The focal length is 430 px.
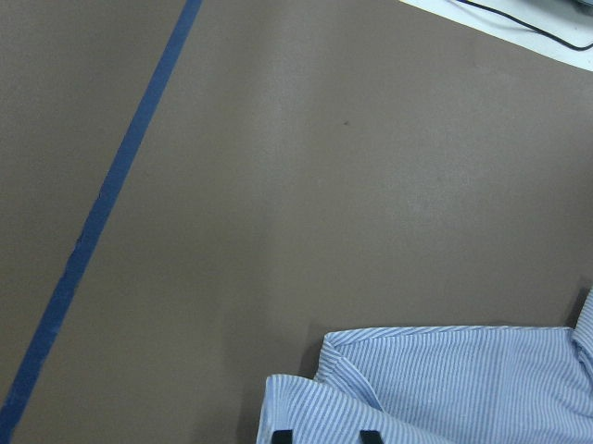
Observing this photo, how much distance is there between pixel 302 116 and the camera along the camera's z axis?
0.278 metres

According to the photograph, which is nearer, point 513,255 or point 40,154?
point 40,154

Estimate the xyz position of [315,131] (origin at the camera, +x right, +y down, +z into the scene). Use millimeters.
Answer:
(12, -60, 277)

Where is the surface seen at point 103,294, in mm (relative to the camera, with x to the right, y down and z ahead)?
(-101, 37, 224)

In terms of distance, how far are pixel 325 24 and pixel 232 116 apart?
0.101m

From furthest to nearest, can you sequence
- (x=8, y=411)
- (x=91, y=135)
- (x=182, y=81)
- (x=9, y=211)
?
1. (x=182, y=81)
2. (x=91, y=135)
3. (x=9, y=211)
4. (x=8, y=411)

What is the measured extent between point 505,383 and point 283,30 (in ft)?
0.865

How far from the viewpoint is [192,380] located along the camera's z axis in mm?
220

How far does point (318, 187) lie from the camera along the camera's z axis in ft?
0.871

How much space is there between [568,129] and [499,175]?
76 millimetres

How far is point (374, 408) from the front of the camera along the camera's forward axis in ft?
0.709

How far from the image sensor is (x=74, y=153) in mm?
243

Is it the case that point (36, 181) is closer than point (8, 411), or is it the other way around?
point (8, 411)

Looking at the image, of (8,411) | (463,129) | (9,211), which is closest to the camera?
(8,411)

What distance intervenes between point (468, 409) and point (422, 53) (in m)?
0.239

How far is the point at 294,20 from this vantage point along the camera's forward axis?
0.982 feet

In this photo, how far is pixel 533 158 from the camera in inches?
11.89

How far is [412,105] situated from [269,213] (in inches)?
5.08

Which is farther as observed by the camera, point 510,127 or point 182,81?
point 510,127

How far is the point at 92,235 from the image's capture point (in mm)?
232

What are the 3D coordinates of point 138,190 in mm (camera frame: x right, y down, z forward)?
(-90, -20, 244)

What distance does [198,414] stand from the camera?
21.6 cm

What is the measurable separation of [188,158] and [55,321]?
112 millimetres
